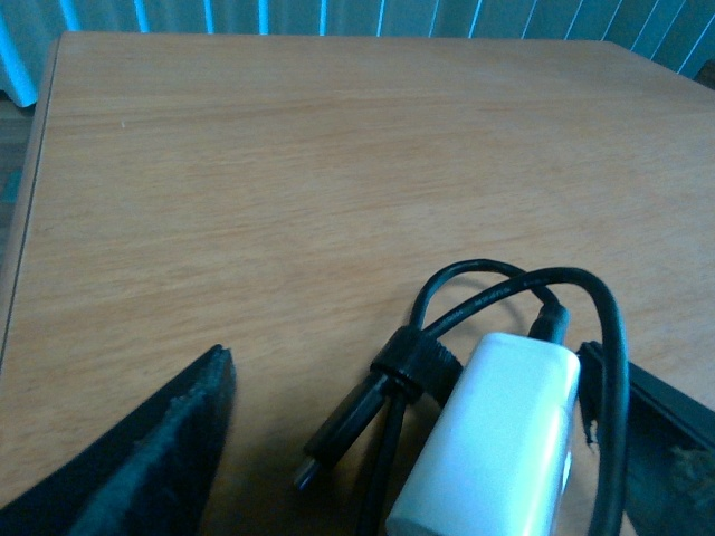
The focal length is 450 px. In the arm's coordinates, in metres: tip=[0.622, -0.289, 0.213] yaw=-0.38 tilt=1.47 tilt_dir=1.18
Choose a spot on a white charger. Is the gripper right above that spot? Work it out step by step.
White charger: pixel (492, 448)
Where the gripper would land: (394, 383)
Gap right in the image ≈ 0.015 m
Gap up in the image ≈ -0.023 m
Image right, in the arm's axes = (cos(yaw), sin(yaw)) = (cos(-0.38), sin(-0.38)) = (0.929, -0.371)
Image up, in the arm's axes = (-sin(yaw), cos(yaw)) = (0.371, 0.929)
Move = gap right × image right + gap up × image up = 0.015 × (0.929, -0.371) + (-0.023) × (0.371, 0.929) = (0.005, -0.027) m
New position = tip + move = (0.622, -0.289) + (0.005, -0.027) = (0.627, -0.316) m
Length of the move = √(0.005² + (-0.027)²) = 0.027 m
Lined up (within 0.02 m)? 0.027 ≥ 0.02, so no
